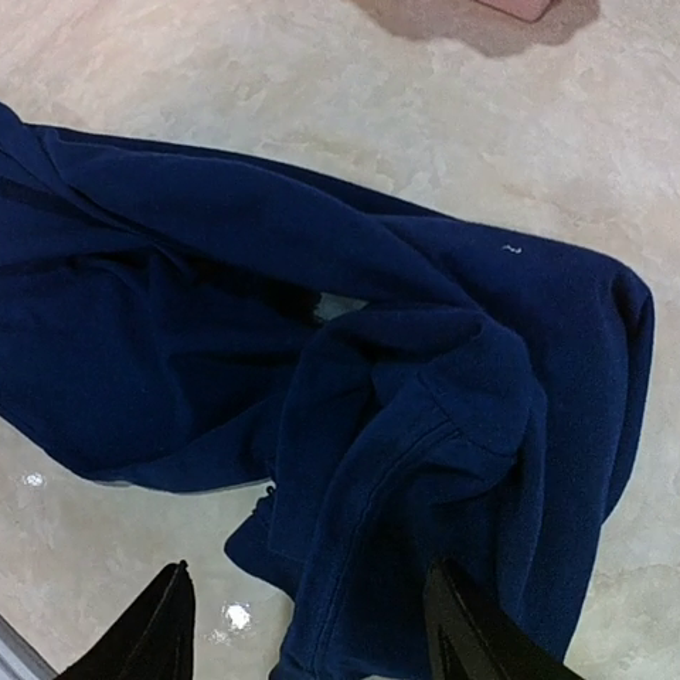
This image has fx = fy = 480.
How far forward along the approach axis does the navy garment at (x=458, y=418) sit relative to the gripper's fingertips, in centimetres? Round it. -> ~3 centimetres.
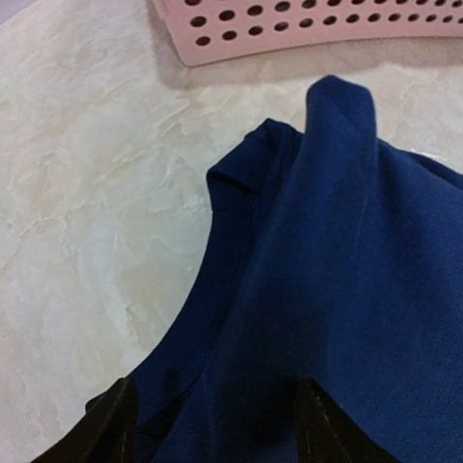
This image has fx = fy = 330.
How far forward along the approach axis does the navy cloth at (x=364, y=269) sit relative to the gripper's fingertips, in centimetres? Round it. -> ~3 centimetres.
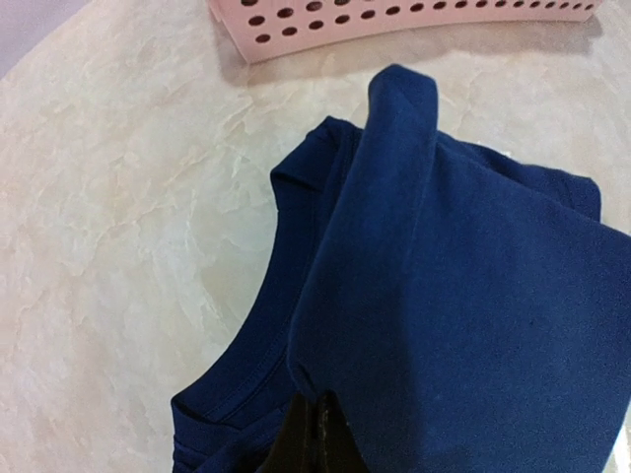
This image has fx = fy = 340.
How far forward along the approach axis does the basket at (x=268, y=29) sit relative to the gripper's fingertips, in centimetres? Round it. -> ~12 centimetres.
